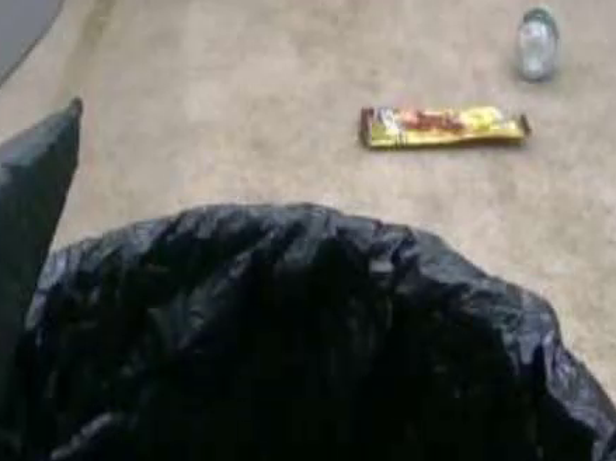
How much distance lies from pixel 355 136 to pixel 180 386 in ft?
2.00

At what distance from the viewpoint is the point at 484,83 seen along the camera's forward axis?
977mm

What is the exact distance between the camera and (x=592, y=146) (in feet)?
2.79

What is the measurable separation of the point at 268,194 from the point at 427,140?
0.21 metres

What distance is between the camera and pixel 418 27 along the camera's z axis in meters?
1.12

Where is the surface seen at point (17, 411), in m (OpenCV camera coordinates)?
(-0.120, 0.056, 0.291)

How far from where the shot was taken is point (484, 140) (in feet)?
2.85

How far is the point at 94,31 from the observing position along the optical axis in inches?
46.26

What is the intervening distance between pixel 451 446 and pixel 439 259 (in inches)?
2.23

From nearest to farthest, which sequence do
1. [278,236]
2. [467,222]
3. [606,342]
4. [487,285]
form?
[487,285], [278,236], [606,342], [467,222]

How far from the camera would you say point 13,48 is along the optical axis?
1.07 metres

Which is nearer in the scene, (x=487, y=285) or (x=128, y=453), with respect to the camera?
(x=487, y=285)

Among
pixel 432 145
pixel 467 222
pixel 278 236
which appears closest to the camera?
pixel 278 236

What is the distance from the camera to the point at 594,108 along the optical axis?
0.91 m

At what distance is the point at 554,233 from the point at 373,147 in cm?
23.9

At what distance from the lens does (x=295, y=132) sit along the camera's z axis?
0.92 meters

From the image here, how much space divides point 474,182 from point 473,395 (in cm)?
56.8

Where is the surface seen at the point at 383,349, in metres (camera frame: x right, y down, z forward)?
(0.032, 0.037, 0.293)

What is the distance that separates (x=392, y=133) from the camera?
88.1 centimetres

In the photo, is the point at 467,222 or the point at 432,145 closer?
the point at 467,222

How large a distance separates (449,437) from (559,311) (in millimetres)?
425

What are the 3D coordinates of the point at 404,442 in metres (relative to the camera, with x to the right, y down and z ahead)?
(0.042, 0.067, 0.301)

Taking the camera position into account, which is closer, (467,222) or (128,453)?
(128,453)
